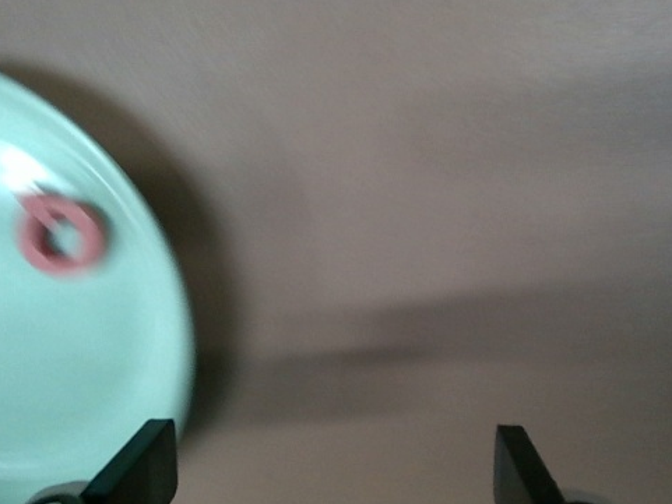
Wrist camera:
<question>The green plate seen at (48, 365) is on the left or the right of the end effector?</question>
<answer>Left.</answer>
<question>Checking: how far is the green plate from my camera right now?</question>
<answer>0.232 meters.</answer>
